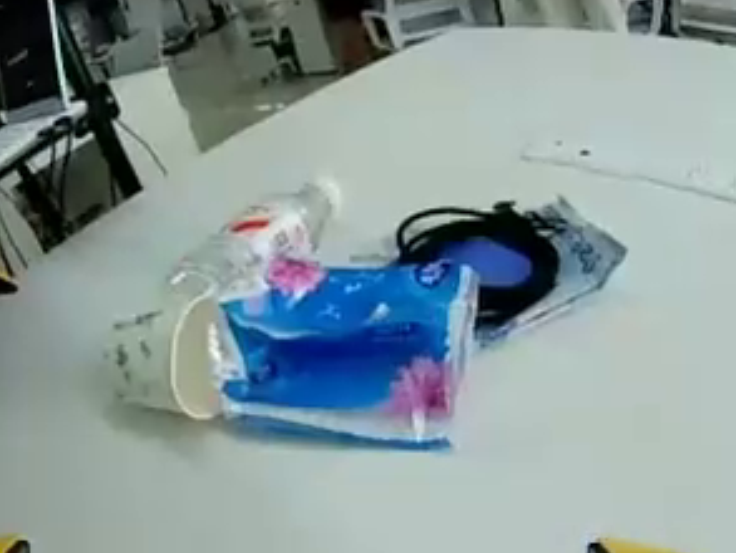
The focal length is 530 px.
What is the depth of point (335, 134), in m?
0.640
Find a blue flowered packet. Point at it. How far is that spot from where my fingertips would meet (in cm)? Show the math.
Where the fingertips would meet: at (341, 525), depth ≈ 12.8 cm
Blue flowered packet: at (345, 353), depth ≈ 27.1 cm
Ahead = object depth − fingertip depth = 27.1 − 12.8 = 14.3 cm
Right of the fingertips ≈ 1.3 cm
Down from the fingertips ≈ -3.3 cm
Straight-line distance = √(ahead² + right² + down²) = √(14.3² + 1.3² + (-3.3)²) = 14.7 cm
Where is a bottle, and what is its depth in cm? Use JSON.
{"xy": [282, 224], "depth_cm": 37.8}
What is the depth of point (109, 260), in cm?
54.2
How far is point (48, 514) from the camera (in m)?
0.279
